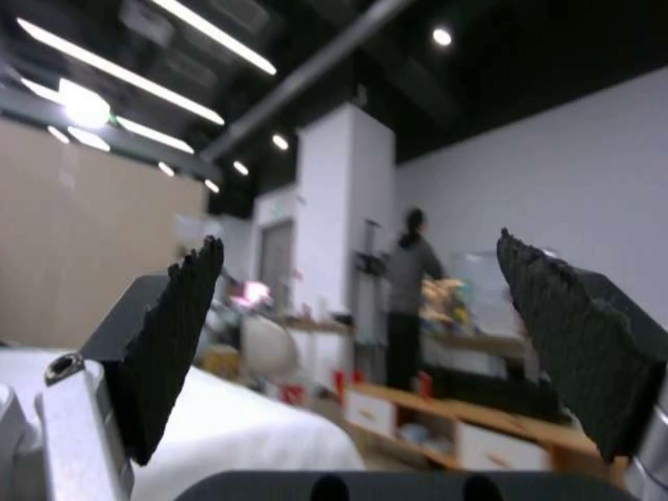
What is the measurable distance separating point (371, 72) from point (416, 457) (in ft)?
14.022

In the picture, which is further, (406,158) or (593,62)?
(406,158)

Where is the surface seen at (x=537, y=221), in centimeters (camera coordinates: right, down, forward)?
(268.1, -22.2, 452.6)

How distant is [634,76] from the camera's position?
155.51 inches

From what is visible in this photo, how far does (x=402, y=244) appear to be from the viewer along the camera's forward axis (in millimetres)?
3208

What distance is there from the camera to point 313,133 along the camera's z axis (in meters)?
5.509

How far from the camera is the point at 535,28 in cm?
478.7

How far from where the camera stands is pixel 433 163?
5.821 m

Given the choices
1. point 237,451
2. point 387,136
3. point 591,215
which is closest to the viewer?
point 237,451

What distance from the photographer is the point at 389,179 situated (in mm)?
5557

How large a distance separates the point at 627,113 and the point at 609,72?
0.477 meters

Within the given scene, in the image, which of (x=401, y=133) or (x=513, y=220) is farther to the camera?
(x=401, y=133)

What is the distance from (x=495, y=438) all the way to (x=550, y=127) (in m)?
3.921

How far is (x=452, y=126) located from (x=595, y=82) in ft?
6.371

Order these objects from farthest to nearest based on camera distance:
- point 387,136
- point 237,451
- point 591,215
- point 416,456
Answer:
1. point 387,136
2. point 591,215
3. point 416,456
4. point 237,451

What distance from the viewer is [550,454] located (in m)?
1.646

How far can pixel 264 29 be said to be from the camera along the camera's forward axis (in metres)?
4.929

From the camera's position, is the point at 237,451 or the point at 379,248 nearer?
the point at 237,451

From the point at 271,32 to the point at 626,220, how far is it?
4856 mm

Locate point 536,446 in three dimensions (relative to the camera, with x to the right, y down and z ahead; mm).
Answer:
(985, 751, 1664)

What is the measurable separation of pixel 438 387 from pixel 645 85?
380.0 cm

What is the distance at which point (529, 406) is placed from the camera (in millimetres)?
1930

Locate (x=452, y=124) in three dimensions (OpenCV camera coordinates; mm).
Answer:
(1948, -1506, 5704)
